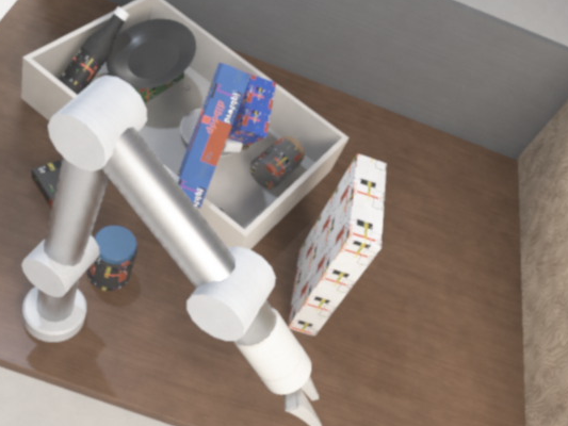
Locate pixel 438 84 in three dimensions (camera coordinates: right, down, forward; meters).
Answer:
(0.399, -0.332, 1.830)

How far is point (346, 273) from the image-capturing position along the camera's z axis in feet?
4.043

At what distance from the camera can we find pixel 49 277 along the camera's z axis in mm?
1080

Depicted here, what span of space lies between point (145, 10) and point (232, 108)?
0.551m

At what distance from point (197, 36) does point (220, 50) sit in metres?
0.069

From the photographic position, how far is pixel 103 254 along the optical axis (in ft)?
4.076

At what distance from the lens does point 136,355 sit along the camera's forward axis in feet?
4.163

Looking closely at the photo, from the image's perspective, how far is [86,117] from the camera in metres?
0.807

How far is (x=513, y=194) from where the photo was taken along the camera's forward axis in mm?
1851

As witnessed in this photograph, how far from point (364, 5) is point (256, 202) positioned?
56.0cm

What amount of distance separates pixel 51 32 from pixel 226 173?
559 millimetres

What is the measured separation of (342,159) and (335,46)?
30.4 cm

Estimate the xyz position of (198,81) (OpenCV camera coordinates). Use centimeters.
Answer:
(-21.0, -32.4, 173.2)

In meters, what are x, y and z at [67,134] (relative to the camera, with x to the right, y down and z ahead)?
(-0.256, -0.093, 0.829)

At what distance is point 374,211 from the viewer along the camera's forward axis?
1.210 meters

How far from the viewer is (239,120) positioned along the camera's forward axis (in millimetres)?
1506

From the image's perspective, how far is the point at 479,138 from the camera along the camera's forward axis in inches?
76.27

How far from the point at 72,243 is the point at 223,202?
0.539 metres
